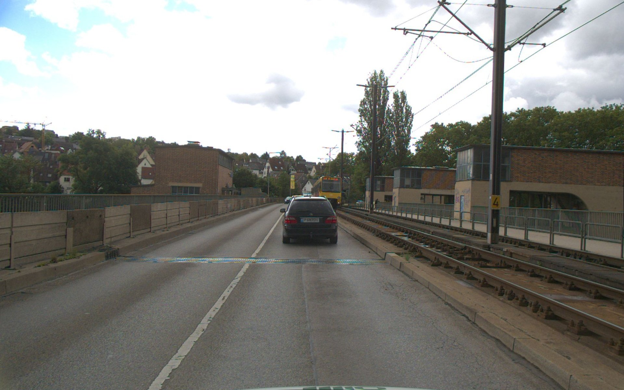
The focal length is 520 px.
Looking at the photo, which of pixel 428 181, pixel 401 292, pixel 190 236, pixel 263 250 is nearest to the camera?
pixel 401 292

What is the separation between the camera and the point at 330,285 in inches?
347

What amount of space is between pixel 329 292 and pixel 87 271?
480cm

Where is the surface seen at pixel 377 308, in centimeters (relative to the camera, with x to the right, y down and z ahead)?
(82, 151, 712)

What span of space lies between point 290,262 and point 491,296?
18.2ft

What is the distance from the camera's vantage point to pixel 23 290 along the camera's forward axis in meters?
7.52

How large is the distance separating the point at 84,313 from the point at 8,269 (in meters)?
2.83

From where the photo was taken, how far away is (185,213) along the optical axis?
22.6 meters

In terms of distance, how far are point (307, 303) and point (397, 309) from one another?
1270mm

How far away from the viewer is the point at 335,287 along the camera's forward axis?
8584mm

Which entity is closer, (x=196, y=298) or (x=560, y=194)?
(x=196, y=298)

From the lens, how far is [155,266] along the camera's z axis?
10.7 meters

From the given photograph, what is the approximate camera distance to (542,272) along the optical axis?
10.2 meters

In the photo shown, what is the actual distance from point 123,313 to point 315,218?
9549 mm

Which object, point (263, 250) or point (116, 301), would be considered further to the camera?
point (263, 250)

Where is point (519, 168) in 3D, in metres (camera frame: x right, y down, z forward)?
(14.82, -1.64, 38.40)

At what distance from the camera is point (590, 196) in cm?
3857

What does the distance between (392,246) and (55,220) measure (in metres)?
8.22

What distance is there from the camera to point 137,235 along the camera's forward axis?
51.0ft

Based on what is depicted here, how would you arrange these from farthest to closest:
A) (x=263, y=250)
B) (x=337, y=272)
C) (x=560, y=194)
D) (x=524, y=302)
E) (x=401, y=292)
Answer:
(x=560, y=194)
(x=263, y=250)
(x=337, y=272)
(x=401, y=292)
(x=524, y=302)

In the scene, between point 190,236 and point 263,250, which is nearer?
point 263,250

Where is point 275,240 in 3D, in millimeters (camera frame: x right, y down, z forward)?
(-1382, 1546, 17290)

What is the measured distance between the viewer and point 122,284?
8466 millimetres
